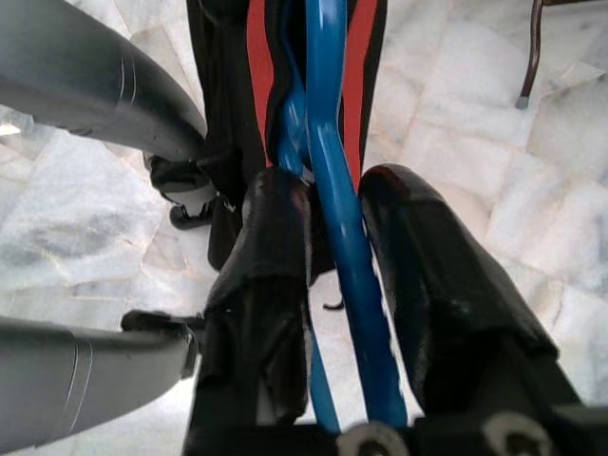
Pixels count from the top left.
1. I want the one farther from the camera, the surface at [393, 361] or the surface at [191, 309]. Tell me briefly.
the surface at [191, 309]
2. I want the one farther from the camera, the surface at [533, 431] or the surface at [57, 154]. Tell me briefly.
the surface at [57, 154]
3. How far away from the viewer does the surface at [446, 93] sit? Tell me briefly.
Roughly 37.6 in.
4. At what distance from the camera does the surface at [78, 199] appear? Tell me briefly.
Roughly 33.8 in from the viewpoint.
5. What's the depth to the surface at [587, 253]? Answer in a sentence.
Its depth is about 34.1 in.
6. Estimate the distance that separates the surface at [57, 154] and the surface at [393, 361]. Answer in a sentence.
They're about 39.9 in apart.
